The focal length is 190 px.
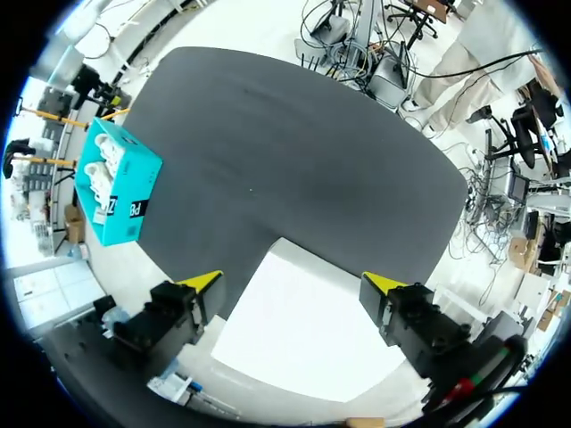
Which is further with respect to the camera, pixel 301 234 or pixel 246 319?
pixel 301 234

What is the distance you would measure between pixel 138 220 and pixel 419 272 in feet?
2.69

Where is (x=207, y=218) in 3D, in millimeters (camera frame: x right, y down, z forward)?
(-206, 23, 437)

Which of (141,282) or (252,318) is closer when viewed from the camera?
(252,318)

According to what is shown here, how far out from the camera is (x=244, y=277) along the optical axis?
433mm

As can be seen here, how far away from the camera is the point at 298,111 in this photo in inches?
15.77

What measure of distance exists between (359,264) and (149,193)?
0.61 meters

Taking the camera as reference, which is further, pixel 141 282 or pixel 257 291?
pixel 141 282

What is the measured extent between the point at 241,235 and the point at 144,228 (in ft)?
1.15

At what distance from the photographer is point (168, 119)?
1.456 ft

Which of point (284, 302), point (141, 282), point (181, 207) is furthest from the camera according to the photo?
point (141, 282)

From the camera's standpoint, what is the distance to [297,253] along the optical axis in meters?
0.34

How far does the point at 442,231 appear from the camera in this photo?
373 mm

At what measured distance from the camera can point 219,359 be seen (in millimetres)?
298

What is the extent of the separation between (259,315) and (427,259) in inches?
16.75

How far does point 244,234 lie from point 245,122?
272 millimetres

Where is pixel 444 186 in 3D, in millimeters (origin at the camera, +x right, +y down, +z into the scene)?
(407, -60, 368)

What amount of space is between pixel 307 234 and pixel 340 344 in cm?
24.6

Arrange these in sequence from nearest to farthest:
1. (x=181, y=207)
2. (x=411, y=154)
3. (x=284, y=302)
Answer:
(x=284, y=302) < (x=411, y=154) < (x=181, y=207)

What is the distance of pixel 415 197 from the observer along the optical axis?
0.38 metres

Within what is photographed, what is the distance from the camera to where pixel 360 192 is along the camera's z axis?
395 millimetres

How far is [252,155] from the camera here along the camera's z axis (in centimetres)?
41.8

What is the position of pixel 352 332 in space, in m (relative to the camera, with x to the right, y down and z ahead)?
(0.111, 0.216, 0.267)
